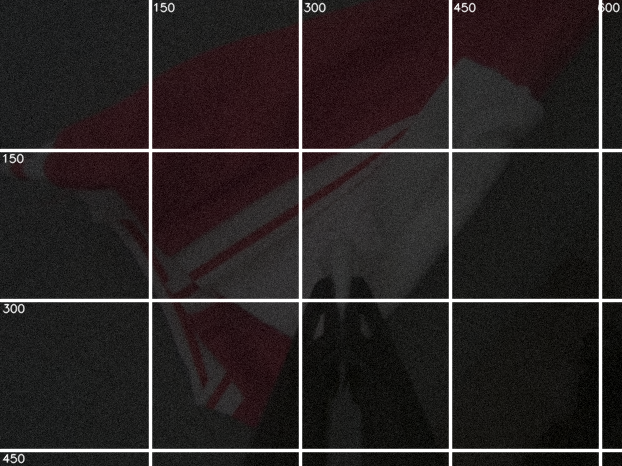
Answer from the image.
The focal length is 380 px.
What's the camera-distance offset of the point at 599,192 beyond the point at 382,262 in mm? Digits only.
151
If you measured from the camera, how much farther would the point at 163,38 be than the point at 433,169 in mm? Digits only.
83
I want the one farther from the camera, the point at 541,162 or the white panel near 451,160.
point at 541,162
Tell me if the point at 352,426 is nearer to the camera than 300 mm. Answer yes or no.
Yes.
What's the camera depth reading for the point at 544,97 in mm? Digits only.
251
